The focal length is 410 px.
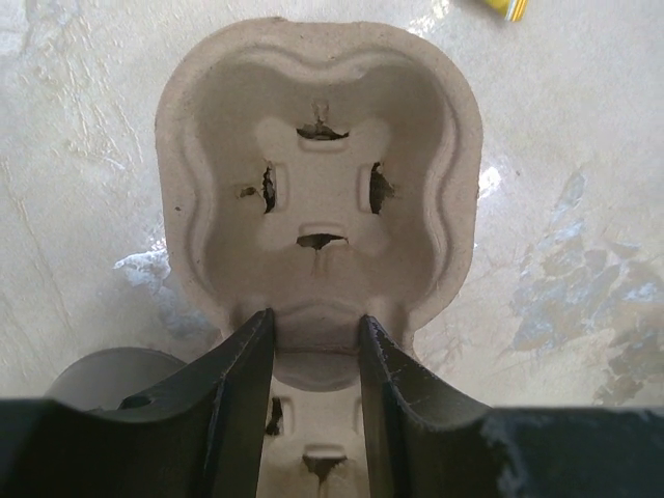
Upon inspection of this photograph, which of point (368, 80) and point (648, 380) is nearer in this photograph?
point (368, 80)

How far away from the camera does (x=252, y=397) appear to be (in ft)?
0.34

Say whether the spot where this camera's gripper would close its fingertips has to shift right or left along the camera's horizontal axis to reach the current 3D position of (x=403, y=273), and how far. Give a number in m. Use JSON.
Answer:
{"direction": "right", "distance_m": 0.032}

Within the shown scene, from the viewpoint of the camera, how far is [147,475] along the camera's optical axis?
0.05 meters

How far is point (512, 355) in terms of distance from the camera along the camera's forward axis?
263mm

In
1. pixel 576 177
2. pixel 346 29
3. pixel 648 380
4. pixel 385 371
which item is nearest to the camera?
pixel 385 371

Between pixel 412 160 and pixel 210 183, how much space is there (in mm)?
71

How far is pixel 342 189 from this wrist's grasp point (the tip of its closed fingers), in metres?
0.05

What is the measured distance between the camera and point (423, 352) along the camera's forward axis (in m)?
0.26

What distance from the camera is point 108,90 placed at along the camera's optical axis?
195 mm

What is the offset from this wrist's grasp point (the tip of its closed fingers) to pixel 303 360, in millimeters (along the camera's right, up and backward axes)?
(-5, -16, -1)

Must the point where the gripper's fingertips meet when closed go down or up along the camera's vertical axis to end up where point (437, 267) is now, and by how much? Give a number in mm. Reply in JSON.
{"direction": "up", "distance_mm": 19}

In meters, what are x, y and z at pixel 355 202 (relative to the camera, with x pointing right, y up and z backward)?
(0.007, 0.020, -0.166)

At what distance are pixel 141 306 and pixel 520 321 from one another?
0.23 m

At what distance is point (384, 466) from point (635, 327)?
0.883ft

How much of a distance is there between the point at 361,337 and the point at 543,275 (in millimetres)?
168

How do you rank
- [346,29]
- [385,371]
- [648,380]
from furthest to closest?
[648,380]
[346,29]
[385,371]

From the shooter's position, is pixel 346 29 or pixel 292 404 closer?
pixel 346 29

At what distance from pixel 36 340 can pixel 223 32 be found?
0.689 feet

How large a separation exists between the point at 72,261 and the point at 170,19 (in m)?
0.14

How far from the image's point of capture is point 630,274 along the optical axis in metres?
0.25

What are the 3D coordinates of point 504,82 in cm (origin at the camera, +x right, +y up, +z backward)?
(8.8, 9.0, -21.3)

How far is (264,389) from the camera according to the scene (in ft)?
0.39

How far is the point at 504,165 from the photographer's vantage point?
22.6 cm

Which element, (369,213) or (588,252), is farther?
(588,252)

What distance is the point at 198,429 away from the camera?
0.06 meters

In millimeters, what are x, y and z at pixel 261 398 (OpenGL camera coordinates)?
(-22, -42, -116)
